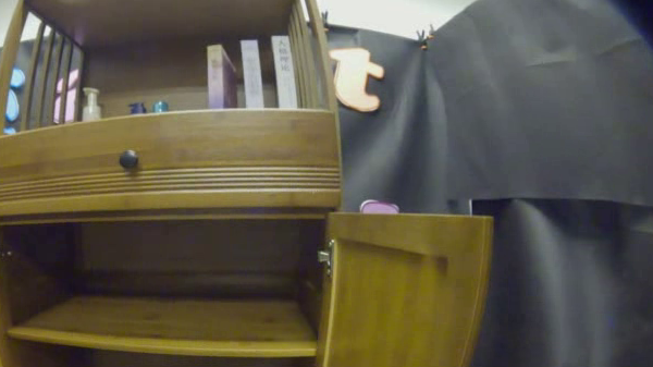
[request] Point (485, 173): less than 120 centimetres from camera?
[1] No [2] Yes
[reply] [2] Yes
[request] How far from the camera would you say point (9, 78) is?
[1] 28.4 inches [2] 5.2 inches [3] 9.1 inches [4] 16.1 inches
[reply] [4] 16.1 inches
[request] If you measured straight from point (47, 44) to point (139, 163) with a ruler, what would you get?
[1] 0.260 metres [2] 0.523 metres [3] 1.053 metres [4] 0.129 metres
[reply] [2] 0.523 metres
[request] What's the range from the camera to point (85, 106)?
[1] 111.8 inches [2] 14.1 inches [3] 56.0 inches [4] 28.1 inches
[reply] [4] 28.1 inches
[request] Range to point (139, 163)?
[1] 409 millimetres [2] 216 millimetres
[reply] [1] 409 millimetres
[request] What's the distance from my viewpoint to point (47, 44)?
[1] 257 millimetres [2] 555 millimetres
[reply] [2] 555 millimetres
